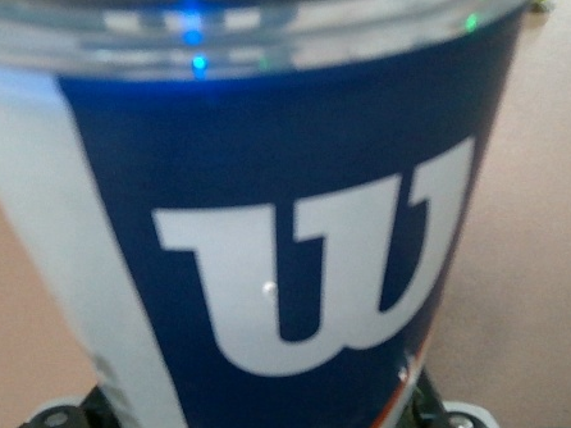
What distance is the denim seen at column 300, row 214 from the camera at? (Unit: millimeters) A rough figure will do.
not in this picture

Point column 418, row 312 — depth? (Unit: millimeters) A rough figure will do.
154

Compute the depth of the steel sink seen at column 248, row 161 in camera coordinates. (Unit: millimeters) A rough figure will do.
not in frame

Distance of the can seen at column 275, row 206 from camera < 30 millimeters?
no

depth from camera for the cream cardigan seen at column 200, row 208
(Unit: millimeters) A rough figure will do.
can't see any cream cardigan

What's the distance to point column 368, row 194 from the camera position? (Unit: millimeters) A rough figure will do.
78

